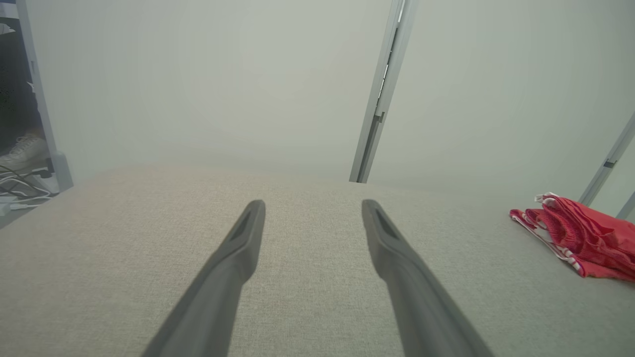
Nearer to camera: the spot at [544, 109], or the spot at [285, 317]?
spot at [285, 317]
Give me the direct distance from the spot at [219, 204] to the spot at [439, 33]. [centimeters] Roughly is fine.
74
So which is further, the spot at [219, 204] or the spot at [110, 120]?
spot at [110, 120]
how far is it the spot at [285, 317] to the spot at [535, 335]
[centimeters] Roughly is fine.
26
Depth estimate for the spot at [535, 335], please. [centimeters] Roughly is fine.
24
Could you check if the spot at [477, 257] is closer to the camera than 18 cm?
No.
What is the Euclidean distance between the spot at [544, 109] and the spot at [110, 120] (centimeters)? Roughly is fine.
136
depth of the spot at [439, 33]
[centimeters] Roughly is fine.
69
